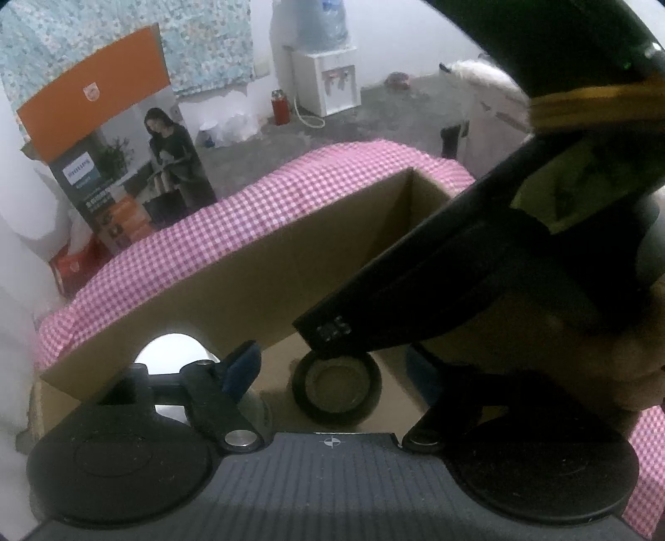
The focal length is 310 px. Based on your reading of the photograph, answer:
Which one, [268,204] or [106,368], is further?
[268,204]

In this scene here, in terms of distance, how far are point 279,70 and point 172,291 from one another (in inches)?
64.02

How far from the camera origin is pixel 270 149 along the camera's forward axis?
1320mm

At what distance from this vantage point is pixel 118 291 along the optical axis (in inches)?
10.95

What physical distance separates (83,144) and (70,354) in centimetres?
81.0

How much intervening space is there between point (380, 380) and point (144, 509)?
7.87 inches

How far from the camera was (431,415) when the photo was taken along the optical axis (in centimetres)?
7.5

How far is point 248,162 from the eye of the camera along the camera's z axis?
1277mm

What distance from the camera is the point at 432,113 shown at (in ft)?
4.664

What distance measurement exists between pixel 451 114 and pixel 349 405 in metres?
1.662

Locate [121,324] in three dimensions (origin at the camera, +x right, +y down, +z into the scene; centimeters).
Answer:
(-12.7, 2.9, 15.4)

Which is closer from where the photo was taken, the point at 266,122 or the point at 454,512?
the point at 454,512

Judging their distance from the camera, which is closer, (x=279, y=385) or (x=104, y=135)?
(x=279, y=385)

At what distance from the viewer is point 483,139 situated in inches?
22.60

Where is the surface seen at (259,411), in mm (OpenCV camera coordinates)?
(-50, 92, 194)

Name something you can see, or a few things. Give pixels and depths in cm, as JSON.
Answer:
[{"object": "open cardboard box", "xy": [232, 286], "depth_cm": 18.8}, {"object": "white cup", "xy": [171, 353], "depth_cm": 13.9}]

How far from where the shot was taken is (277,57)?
130.5 centimetres

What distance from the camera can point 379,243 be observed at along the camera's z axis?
0.789 feet
